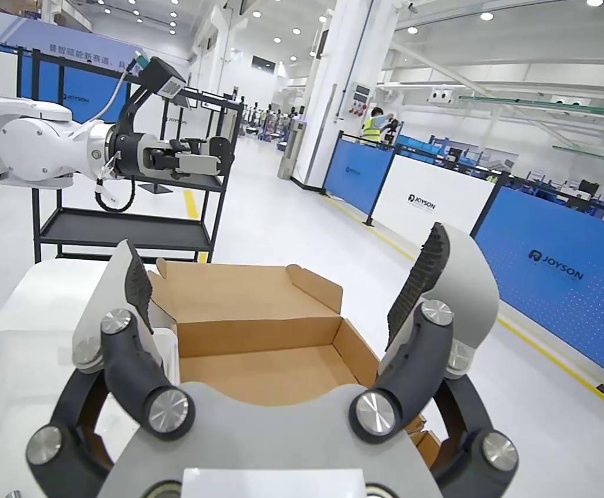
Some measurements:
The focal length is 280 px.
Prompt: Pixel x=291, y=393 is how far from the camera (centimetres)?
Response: About 46.2cm.

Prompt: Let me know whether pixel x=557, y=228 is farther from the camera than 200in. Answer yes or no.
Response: no

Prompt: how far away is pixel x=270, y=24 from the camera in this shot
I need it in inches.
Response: 195.5in or so.

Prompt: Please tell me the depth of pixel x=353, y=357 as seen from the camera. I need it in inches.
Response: Depth: 21.0in.

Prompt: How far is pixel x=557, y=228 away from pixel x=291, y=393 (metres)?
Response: That's roughly 2.799m.

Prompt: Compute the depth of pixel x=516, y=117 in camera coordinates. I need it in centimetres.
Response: It's about 439.8cm away.

